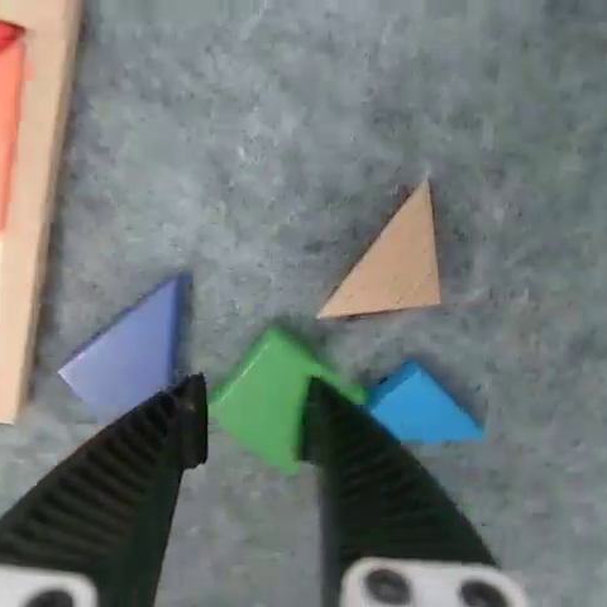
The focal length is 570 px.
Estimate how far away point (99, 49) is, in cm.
14.8
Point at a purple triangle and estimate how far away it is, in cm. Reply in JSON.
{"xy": [132, 355], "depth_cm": 16.8}
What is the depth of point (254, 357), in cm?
16.6
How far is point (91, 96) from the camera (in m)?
0.152
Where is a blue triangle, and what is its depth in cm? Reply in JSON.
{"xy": [423, 405], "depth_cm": 17.4}
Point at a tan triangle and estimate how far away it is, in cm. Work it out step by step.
Location: (391, 266)
Endpoints: (371, 247), (440, 302)
Span in pixels = sqrt((440 - 371)^2 + (302 - 247)^2) = 88 px
Real span ≈ 2.4 cm
Distance from the camera = focal length * real span / span in pixels = 570 * 2.4 / 88 = 15.5 cm
